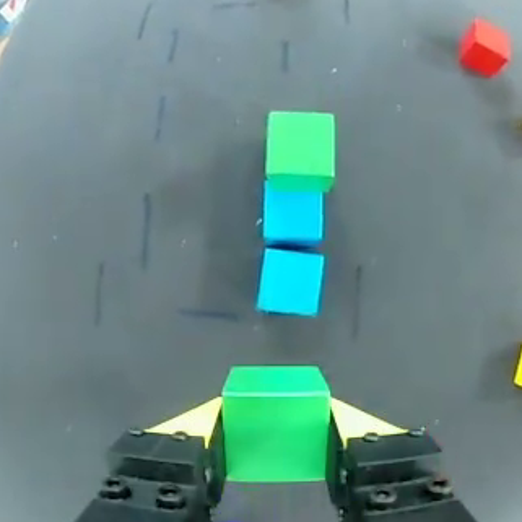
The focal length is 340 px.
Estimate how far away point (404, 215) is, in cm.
19.9
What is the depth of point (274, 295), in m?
0.170
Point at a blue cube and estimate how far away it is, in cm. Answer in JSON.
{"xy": [290, 274], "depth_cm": 17.0}
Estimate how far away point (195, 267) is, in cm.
20.2
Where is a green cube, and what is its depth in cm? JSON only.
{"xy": [301, 137], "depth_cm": 14.3}
